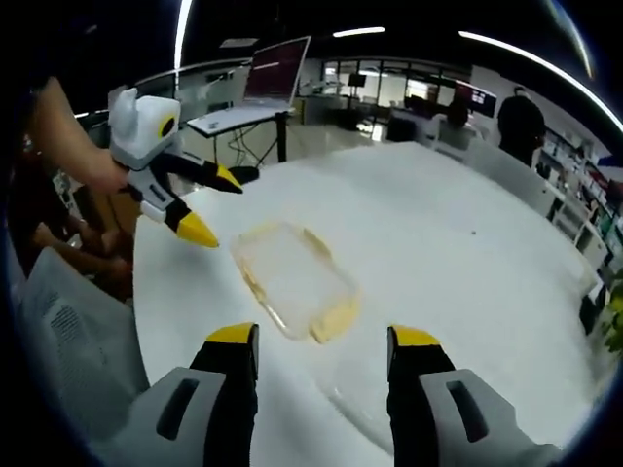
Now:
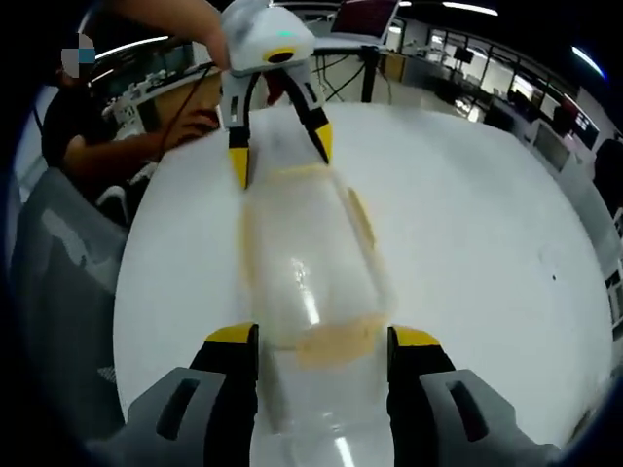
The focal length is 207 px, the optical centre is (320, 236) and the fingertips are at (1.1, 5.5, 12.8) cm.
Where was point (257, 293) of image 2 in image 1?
[269, 311]
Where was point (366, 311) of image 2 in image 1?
[344, 297]
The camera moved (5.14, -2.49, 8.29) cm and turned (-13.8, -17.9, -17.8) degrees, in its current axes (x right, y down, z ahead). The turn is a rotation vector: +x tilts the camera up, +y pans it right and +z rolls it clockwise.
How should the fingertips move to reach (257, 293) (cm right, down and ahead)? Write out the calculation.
Match in image 1: (269, 311)
Lens distortion: small
With the camera's turn undone = (269, 311) rotated by (13.8, 17.9, 17.8) degrees = (324, 249)
Shift in x = 324 - 257 = 67 px
Pixels from centre = 324 - 320 = 4 px
Depth = (focal length * move right - pixels from centre * move ahead) / shift = (207 * 5.14 - 4 * 8.29) / 67 = (1063.98 - 33.16) / 67 = 1030.82 / 67 = 15.4 cm
Right of the camera ~ -5.0 cm
Down from the camera ~ 4.5 cm
From the fingertips = (right, down, depth) - fingertips = (-5.0, 4.5, 15.4) - (1.1, 5.5, 12.8) = (-6.1, -1.0, 2.6) cm
Would closing now pinch that exact spot? no
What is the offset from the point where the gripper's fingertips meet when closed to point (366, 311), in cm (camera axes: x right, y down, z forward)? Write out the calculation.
Match in image 1: (344, 297)
Lens distortion: small
With the camera's turn undone = (344, 297) rotated by (13.8, 17.9, 17.8) degrees = (397, 263)
Shift in y = 263 - 311 = -48 px
Pixels from centre = 263 - 236 = 27 px
Depth = (focal length * move down - pixels from centre * move ahead) / shift = (207 * (-2.49) - 27 * 8.29) / (-48) = (-515.43 - 223.83) / (-48) = -739.26 / (-48) = 15.4 cm
Right of the camera ~ 3.6 cm
Down from the camera ~ 6.0 cm
From the fingertips = (right, down, depth) - fingertips = (3.6, 6.0, 15.4) - (1.1, 5.5, 12.8) = (2.5, 0.5, 2.6) cm
Would closing now pinch that exact spot? no
